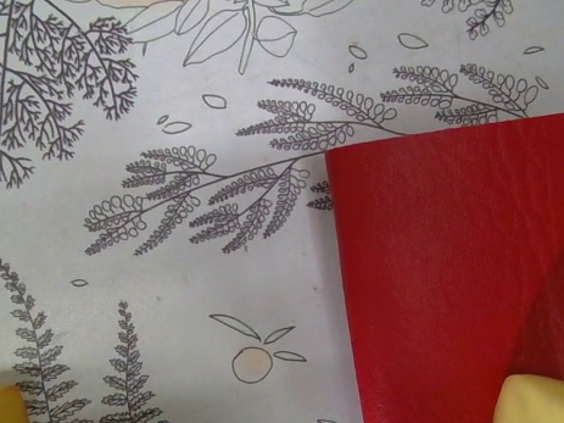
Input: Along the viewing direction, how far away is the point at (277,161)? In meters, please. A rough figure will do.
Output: It's 0.11 meters away.
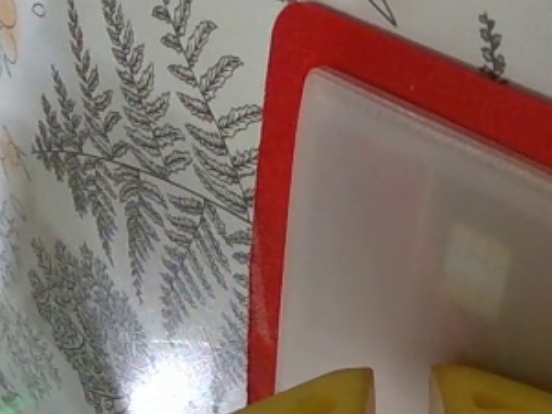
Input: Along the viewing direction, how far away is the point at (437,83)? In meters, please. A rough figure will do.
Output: It's 0.08 meters away.
